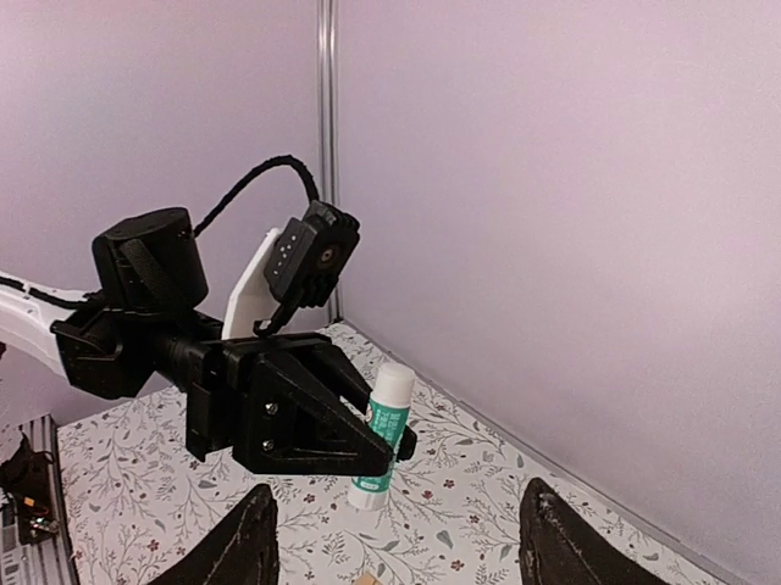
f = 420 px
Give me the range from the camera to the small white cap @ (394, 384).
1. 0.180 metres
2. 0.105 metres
1
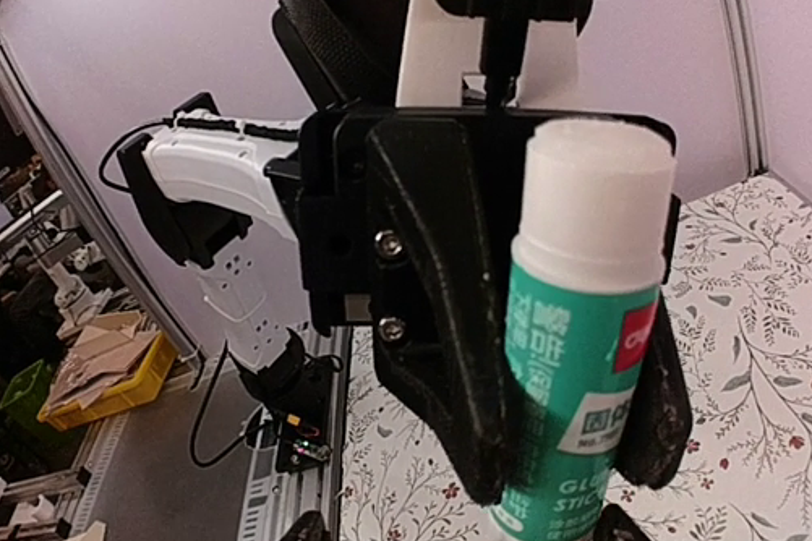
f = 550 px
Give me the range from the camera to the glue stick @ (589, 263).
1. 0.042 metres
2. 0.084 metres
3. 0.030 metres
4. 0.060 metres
4
